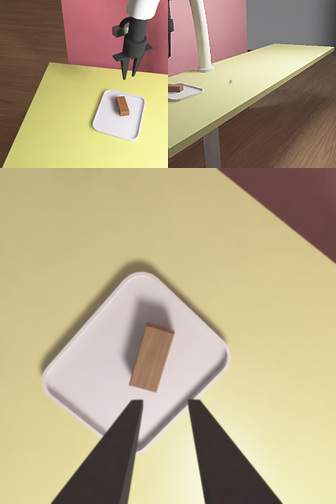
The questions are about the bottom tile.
**Question:** How much more must the gripper move forward for its fingers to be level with the tray at (112, 355)?
(A) 135 millimetres (B) 49 millimetres (C) 96 millimetres (D) 69 millimetres
**Answer:** A

**Question:** What is the fingertip distance to the block at (152, 357)?
(A) 416 millimetres (B) 113 millimetres (C) 217 millimetres (D) 796 millimetres
**Answer:** B

**Question:** You're trying to reach the tray at (112, 355). Move left or right?
(A) left (B) right
**Answer:** A

